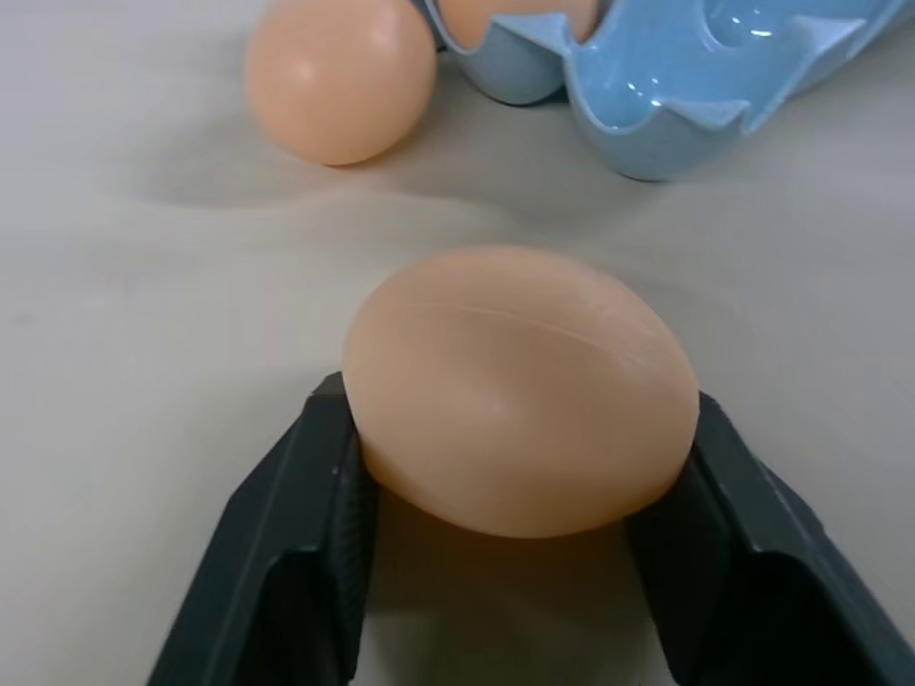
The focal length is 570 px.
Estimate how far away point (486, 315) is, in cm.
7.1
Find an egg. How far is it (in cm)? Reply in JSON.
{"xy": [522, 393], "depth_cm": 6.6}
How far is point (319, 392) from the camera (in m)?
0.078
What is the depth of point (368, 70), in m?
0.127
